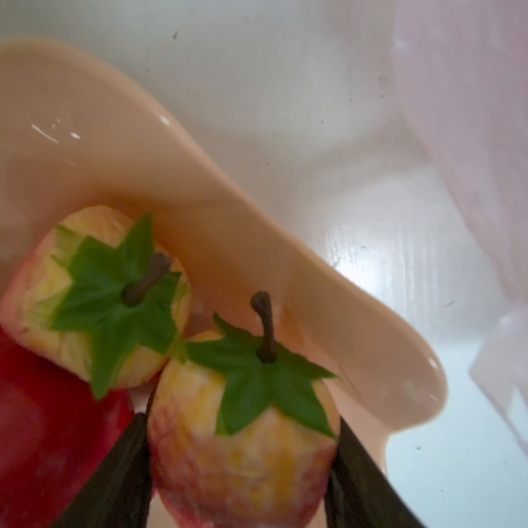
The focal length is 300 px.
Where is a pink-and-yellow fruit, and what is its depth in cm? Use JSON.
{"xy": [247, 479], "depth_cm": 6.5}
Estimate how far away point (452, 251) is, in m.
0.125
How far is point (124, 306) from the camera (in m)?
0.085
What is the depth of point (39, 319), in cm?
8.0
